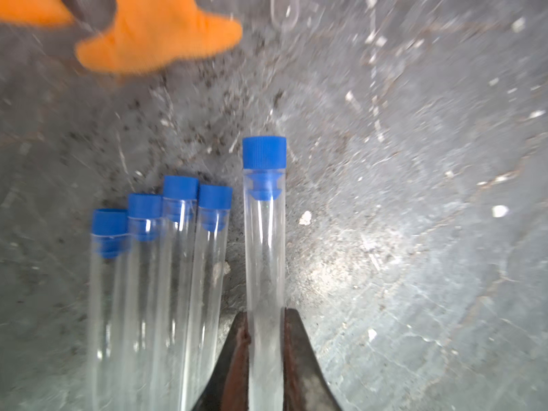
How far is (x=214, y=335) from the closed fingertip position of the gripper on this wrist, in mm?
44

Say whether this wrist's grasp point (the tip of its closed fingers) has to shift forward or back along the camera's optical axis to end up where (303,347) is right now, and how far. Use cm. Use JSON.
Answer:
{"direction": "back", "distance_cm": 2.3}

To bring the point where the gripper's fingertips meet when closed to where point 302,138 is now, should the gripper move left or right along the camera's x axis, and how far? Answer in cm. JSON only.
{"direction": "right", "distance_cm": 1.8}

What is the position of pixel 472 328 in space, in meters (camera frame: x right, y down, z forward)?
(0.114, 0.066, 0.139)

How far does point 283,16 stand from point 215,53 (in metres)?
0.039

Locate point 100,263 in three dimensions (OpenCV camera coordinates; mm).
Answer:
(-88, 27, 115)

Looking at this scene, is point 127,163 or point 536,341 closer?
point 127,163

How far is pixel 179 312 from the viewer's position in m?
0.122

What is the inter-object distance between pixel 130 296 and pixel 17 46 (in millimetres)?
127

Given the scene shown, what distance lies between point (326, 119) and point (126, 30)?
0.099 m

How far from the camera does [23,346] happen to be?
0.115 m

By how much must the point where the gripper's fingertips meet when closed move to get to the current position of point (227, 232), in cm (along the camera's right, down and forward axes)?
(-2.2, -3.4, 2.4)

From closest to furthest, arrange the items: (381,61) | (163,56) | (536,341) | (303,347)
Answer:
(303,347)
(163,56)
(381,61)
(536,341)

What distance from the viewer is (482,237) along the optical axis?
13.6 centimetres

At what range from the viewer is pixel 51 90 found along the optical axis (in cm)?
10.7

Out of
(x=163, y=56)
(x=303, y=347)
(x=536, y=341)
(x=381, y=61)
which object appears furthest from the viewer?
(x=536, y=341)

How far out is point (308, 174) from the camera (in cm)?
12.3

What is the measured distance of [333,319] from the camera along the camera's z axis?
0.131 m

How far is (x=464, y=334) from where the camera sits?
139 mm

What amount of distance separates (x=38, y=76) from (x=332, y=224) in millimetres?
163

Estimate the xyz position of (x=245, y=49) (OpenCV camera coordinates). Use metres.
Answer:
(-0.015, -0.075, 0.115)

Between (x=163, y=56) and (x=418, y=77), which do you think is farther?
(x=418, y=77)

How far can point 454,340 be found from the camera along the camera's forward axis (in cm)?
13.9

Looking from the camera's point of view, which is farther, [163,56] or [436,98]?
[436,98]

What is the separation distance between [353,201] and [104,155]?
0.131 m

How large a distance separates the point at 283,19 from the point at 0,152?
154 millimetres

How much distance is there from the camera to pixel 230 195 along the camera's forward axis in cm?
11.1
